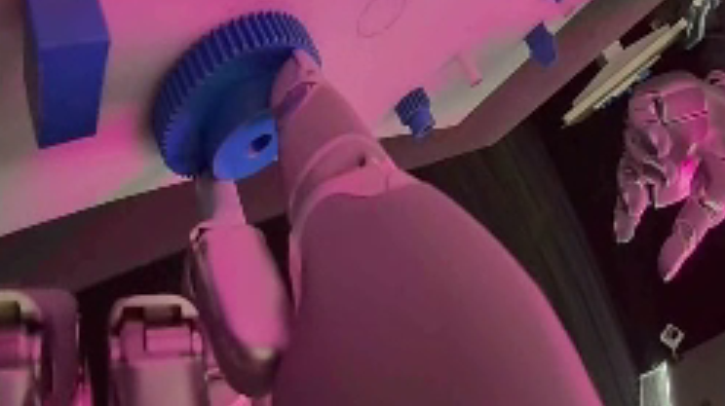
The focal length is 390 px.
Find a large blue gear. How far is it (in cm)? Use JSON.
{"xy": [211, 106], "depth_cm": 11.3}
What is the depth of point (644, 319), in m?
2.213
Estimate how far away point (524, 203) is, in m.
1.564
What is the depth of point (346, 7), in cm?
12.9
